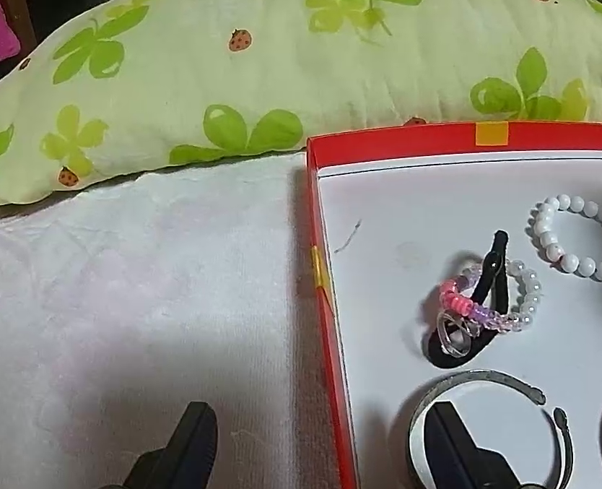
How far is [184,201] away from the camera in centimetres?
30.1

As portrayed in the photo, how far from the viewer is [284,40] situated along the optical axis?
0.306 meters

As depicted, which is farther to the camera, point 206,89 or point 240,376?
point 206,89

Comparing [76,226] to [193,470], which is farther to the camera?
[76,226]

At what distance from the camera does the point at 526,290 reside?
0.618 ft

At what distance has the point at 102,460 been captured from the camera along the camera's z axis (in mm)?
154

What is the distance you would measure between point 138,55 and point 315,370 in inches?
11.04

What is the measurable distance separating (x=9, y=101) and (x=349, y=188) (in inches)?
13.36

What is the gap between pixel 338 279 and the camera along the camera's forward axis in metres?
0.213

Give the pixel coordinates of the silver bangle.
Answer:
[490, 423]

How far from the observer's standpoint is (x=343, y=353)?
0.177 m

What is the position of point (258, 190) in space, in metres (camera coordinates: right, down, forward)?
(-0.029, -0.037, 0.298)

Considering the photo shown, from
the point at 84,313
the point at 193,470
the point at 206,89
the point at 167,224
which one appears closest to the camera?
the point at 193,470

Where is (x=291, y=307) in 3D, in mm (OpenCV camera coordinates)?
(-4, 30, 211)

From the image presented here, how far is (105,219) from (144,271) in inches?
3.23

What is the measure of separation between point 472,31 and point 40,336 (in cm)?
36.0

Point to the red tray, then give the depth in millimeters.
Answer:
(325,307), 169 millimeters

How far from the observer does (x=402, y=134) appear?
0.280m

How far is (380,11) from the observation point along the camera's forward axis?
0.306 meters
